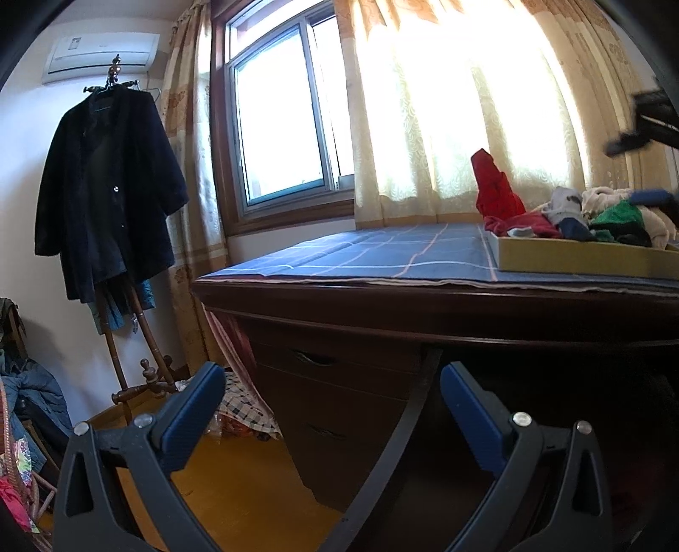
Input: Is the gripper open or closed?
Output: The gripper is open, with its two jaws spread wide apart.
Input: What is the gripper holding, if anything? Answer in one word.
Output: Nothing
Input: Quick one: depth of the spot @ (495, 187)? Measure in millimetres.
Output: 275 millimetres
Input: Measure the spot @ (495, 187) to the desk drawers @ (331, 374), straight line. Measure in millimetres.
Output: 344 millimetres
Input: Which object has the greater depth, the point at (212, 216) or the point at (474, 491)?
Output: The point at (212, 216)
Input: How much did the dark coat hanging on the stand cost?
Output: I can't tell what the coat cost from this photo.
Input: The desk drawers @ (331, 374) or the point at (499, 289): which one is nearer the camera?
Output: The point at (499, 289)
